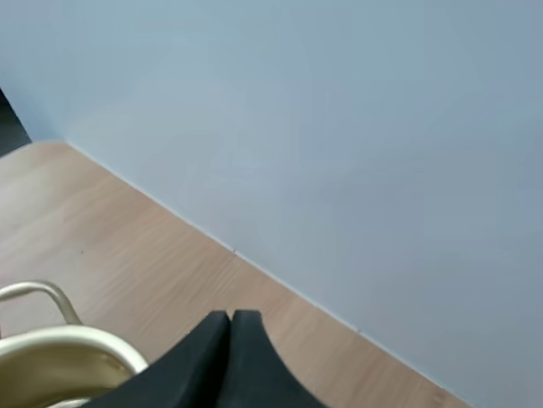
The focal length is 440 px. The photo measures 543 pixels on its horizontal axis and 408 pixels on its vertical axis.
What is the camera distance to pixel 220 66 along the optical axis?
0.271 meters

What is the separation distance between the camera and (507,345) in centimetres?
24.1

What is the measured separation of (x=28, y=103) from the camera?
23.37 inches

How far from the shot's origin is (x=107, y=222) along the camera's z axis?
1.504 ft

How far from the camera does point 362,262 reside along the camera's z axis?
0.289 m

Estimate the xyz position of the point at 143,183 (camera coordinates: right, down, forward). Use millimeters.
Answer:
(-137, -22, 475)

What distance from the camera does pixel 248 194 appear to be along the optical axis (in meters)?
0.339

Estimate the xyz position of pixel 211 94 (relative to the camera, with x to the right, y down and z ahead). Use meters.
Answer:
(-0.040, -0.073, 0.294)

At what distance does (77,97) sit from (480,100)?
1.355 ft

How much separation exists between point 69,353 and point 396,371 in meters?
0.228

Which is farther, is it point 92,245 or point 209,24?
point 92,245

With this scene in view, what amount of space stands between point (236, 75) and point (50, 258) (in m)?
0.283

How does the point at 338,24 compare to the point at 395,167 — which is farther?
the point at 395,167

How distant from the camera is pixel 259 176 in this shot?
1.029 ft

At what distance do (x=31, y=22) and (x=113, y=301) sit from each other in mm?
280

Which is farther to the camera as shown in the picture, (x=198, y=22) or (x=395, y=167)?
(x=198, y=22)

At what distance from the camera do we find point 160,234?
0.441 meters

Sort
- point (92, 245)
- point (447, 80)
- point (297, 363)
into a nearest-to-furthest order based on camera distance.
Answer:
point (447, 80) → point (297, 363) → point (92, 245)

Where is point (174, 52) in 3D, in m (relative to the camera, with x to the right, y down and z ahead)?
(-0.065, -0.101, 0.294)

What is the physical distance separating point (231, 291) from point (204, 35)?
0.707ft

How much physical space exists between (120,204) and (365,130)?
334 mm

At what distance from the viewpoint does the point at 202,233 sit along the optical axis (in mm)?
438

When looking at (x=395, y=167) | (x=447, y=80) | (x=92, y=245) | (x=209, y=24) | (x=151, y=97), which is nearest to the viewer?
(x=447, y=80)
